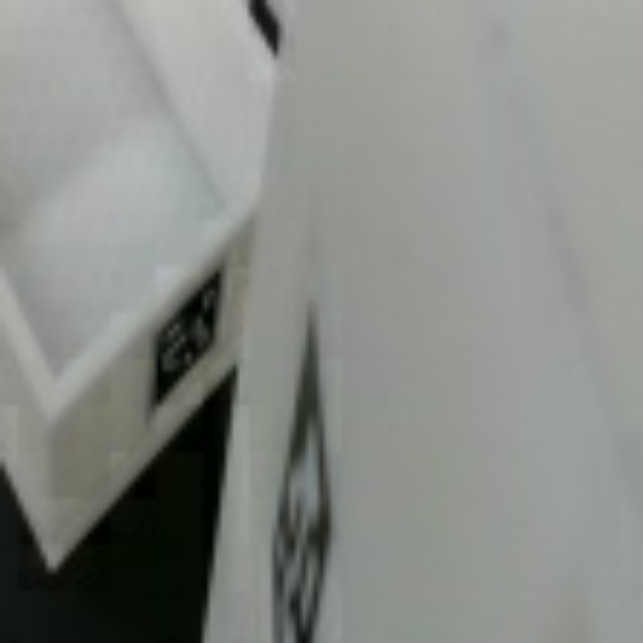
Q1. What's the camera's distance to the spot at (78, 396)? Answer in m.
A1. 0.200 meters

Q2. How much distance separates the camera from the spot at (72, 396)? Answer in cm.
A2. 19.8 centimeters

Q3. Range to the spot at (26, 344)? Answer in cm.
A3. 19.8 centimeters

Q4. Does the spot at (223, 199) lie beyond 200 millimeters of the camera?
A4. Yes

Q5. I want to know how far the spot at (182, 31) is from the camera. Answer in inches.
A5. 10.4 inches

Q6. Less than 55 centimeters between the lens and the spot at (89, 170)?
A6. Yes

